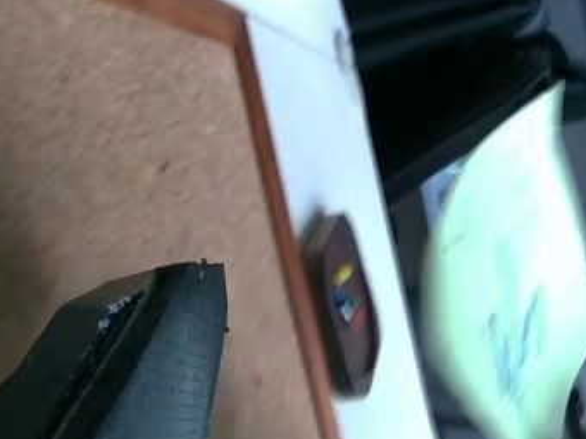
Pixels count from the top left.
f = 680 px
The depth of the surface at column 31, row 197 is 146 mm.
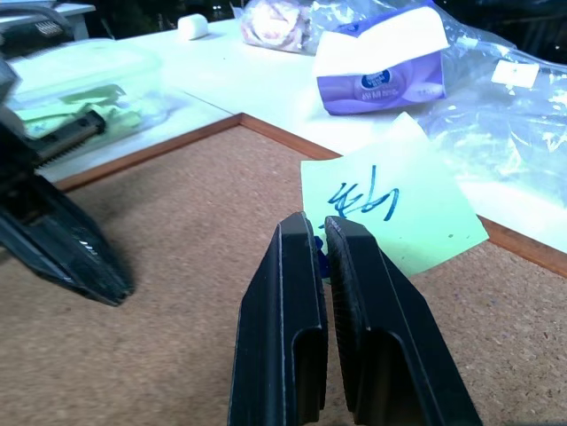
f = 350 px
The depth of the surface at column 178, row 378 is 144 mm.
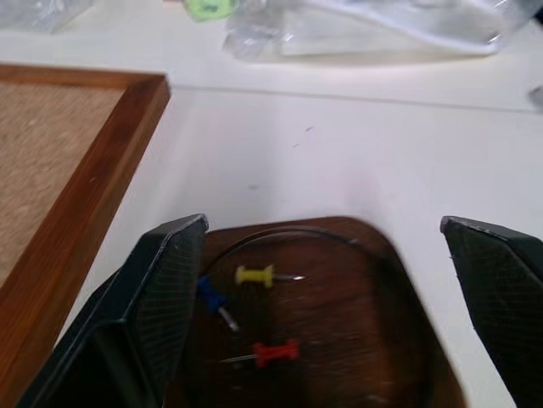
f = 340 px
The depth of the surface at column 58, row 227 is 138 mm.
